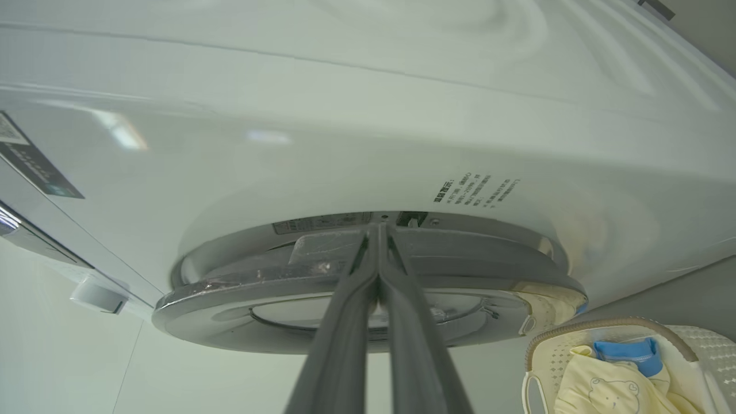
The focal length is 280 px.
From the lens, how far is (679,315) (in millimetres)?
355

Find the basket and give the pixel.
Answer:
(604, 328)

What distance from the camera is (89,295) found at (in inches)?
10.79

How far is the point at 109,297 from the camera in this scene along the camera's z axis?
28.9 cm
